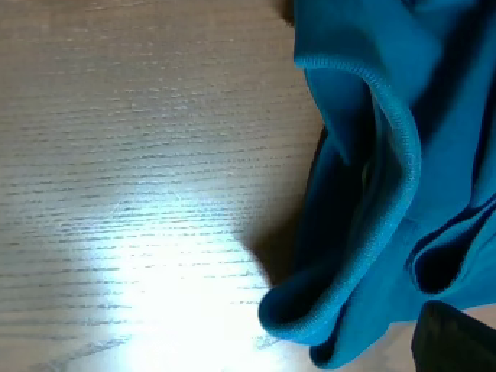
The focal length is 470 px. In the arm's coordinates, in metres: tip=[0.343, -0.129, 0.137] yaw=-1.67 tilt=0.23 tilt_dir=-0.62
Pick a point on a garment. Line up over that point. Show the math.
Garment: pixel (469, 2)
Spot straight below the gripper: (145, 153)
Error right in the image ≈ 0.158 m
Error up in the image ≈ 0.076 m
Image right, in the arm's axes = (cos(yaw), sin(yaw)) = (cos(-1.67), sin(-1.67)) = (-0.099, -0.995)
Image up, in the arm's axes = (-sin(yaw), cos(yaw)) = (0.995, -0.099)
Move = error right * image right + error up * image up = 0.158 * (-0.099, -0.995) + 0.076 * (0.995, -0.099) = (0.060, -0.165) m
Goal = tip + move = (0.343, -0.129) + (0.060, -0.165) = (0.403, -0.294) m
Length of the move = sqrt(0.060^2 + (-0.165)^2) = 0.176 m
Lined up to begin with (within 0.02 m)? 0.176 >= 0.02, so no
